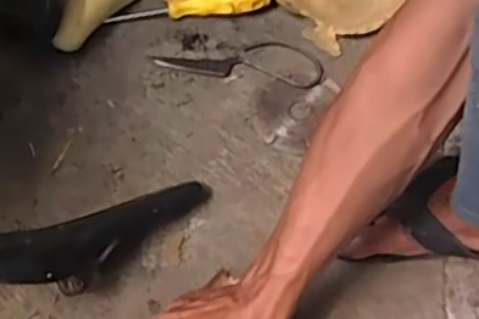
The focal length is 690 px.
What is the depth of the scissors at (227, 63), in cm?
72.8
